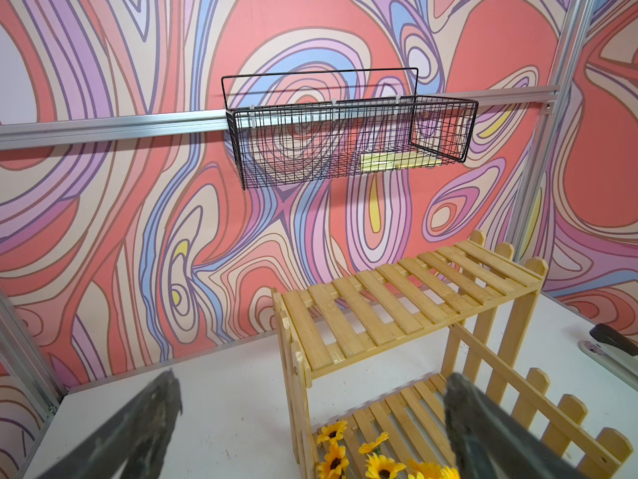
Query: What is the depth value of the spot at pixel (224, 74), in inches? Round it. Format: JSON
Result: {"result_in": 18}
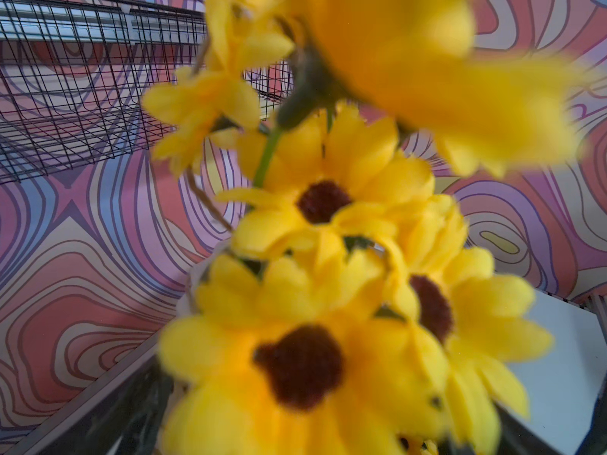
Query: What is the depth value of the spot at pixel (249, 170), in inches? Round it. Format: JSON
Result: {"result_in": 3}
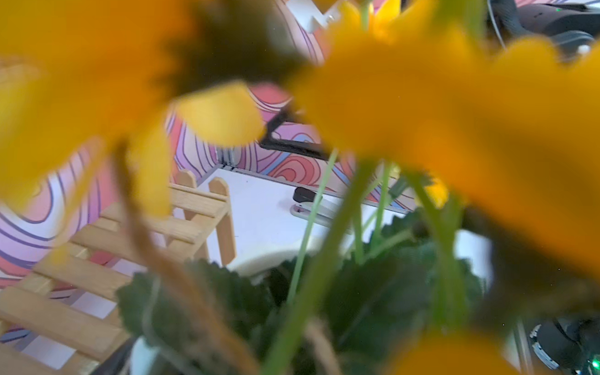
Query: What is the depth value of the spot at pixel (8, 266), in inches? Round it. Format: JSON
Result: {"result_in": 19}
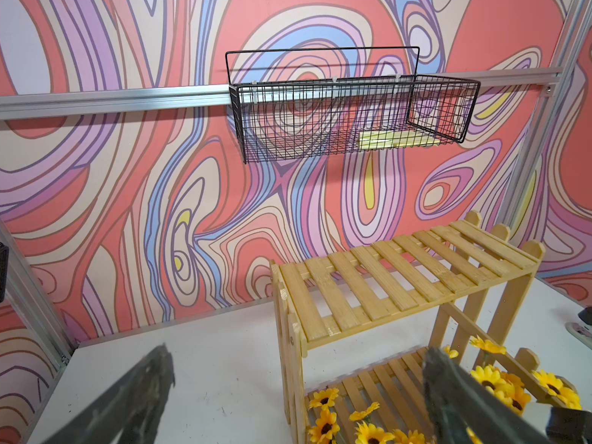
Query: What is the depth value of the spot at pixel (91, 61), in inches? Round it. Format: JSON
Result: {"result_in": 15}
